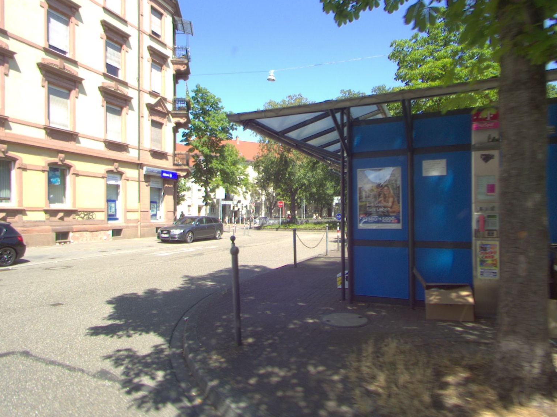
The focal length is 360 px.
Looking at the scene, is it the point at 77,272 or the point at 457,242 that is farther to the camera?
the point at 77,272

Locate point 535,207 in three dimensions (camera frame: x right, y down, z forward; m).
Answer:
(1.71, -0.01, 2.46)

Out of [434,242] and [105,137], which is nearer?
[434,242]

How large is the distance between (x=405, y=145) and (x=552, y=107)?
2.77 m

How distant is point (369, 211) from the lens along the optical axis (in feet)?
17.7

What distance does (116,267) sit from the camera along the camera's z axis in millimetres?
10024

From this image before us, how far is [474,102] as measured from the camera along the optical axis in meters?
3.15

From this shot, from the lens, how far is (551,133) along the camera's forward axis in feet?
8.06

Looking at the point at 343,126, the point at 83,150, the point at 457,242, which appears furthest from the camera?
the point at 83,150

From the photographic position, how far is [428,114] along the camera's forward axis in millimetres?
5113

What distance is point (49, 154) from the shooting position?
55.7 ft

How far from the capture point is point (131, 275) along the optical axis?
28.3ft

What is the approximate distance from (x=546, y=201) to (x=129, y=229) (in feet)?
71.5

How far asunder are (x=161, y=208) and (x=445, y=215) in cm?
2204

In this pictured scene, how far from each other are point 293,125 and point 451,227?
2.77 metres

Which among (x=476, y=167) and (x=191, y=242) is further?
(x=191, y=242)

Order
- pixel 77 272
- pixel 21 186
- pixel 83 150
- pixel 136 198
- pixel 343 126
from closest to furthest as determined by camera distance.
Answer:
pixel 343 126 → pixel 77 272 → pixel 21 186 → pixel 83 150 → pixel 136 198

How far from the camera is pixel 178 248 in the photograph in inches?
655

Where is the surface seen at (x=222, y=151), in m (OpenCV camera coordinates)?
(-4.56, -4.50, 29.16)

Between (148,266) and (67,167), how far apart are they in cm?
1128

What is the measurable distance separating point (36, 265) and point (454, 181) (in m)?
11.7

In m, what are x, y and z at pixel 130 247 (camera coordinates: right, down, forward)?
(-7.03, 1.78, 16.87)

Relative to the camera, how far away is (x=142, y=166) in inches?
879
